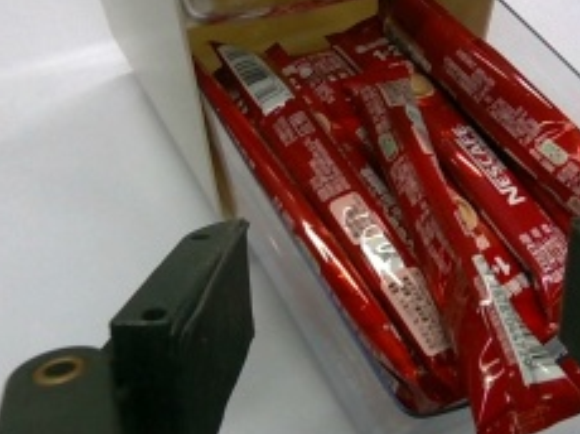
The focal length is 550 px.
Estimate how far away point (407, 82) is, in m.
0.210
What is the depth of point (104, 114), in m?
0.286
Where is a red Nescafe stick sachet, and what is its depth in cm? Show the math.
Position in the image: (523, 122)
Opposite edges: (504, 150), (548, 101)
Apparent size = sqrt((548 - 504)^2 + (150 - 101)^2) = 66 px
True size: about 2.3 cm
Distance = focal length * true size / apparent size = 550 * 2.3 / 66 = 19.2 cm
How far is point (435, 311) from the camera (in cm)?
15.1
